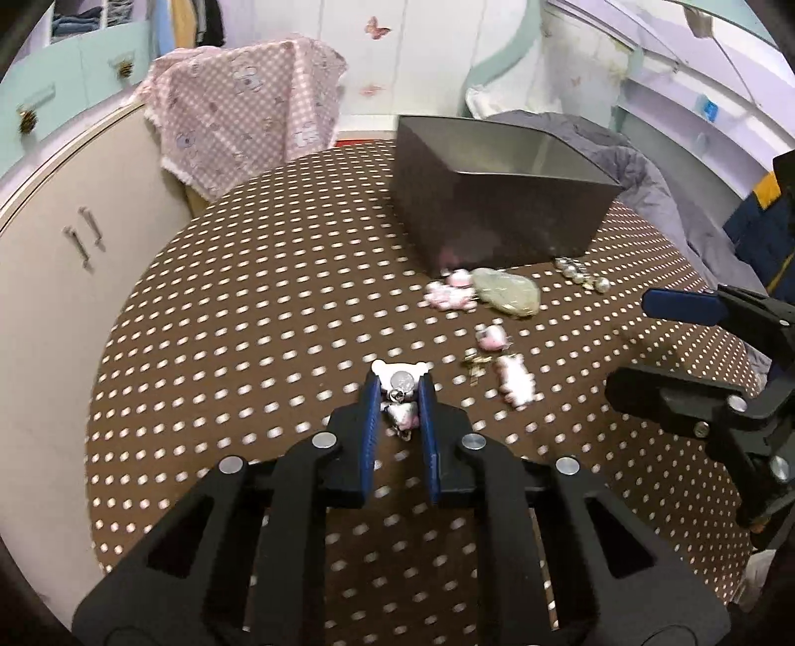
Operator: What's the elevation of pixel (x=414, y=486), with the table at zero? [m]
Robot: 0.000
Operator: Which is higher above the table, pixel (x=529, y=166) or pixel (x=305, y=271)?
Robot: pixel (x=529, y=166)
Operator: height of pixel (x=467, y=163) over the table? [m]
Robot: 0.031
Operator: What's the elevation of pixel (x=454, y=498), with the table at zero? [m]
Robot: 0.043
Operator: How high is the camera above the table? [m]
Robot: 0.121
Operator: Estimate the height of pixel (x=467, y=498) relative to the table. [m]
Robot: 0.044
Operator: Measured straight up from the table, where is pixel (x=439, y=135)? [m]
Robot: 0.054
